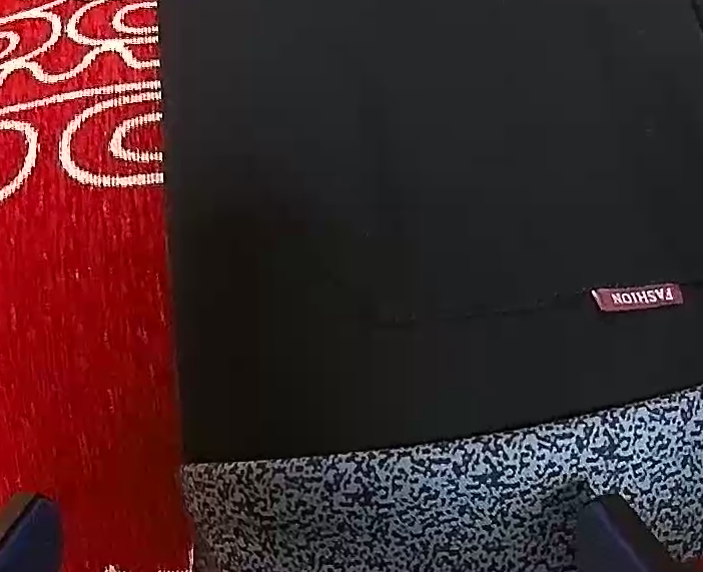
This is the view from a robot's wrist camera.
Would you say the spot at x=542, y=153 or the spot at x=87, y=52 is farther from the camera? the spot at x=87, y=52
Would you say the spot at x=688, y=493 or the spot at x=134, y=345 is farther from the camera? the spot at x=134, y=345
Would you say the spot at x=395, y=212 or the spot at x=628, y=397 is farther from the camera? the spot at x=395, y=212
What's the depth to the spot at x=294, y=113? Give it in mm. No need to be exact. approx. 156 mm
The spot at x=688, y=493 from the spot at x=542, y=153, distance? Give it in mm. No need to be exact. approx. 85 mm
